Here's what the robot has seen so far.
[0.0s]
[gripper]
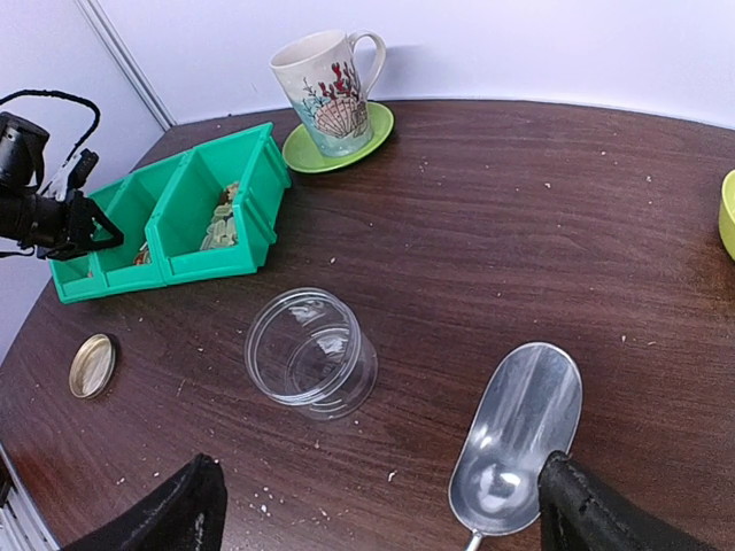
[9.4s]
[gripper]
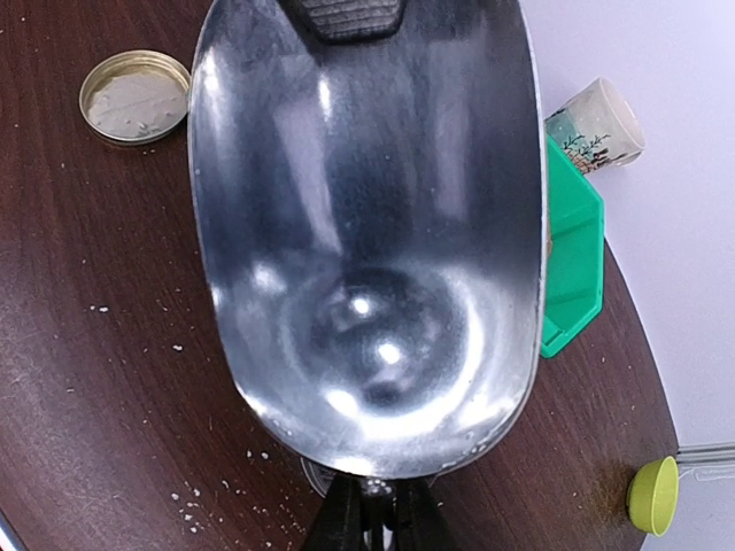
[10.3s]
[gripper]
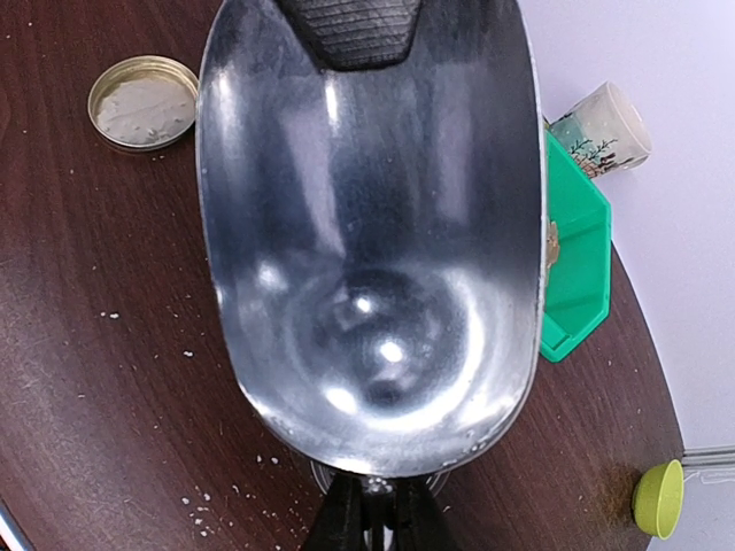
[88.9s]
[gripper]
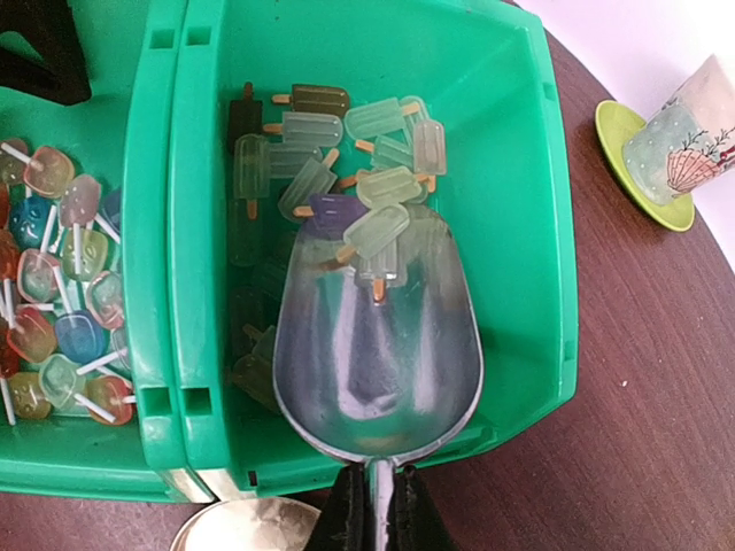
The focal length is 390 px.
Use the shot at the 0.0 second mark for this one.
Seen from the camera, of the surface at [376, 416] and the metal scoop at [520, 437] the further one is the surface at [376, 416].
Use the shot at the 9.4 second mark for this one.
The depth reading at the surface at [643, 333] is 20.2 inches.
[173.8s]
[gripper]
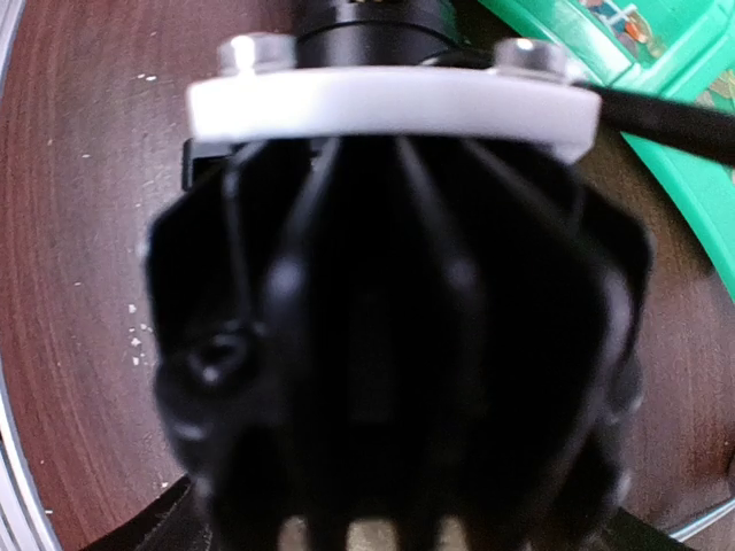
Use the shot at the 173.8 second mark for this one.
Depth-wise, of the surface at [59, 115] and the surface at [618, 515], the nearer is the surface at [618, 515].
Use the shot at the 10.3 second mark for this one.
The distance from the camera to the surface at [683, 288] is 18.2 inches.
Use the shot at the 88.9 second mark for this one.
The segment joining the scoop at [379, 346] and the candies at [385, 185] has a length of 2.9 inches.
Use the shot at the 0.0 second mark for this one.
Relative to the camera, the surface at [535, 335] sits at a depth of 10.7 inches.
